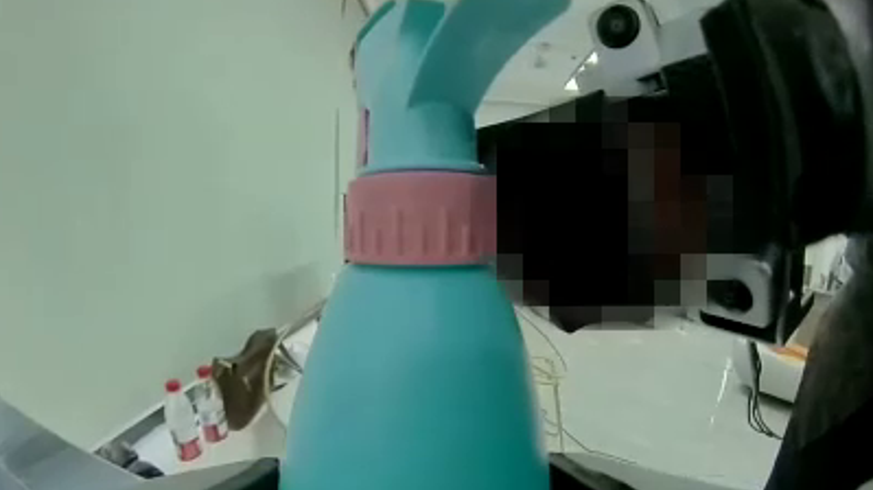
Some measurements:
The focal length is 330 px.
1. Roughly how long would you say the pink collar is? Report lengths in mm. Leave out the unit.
38
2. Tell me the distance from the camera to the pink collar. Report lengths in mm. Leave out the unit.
75
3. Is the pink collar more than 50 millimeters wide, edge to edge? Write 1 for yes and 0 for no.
0
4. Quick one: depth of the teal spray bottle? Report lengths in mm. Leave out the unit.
70
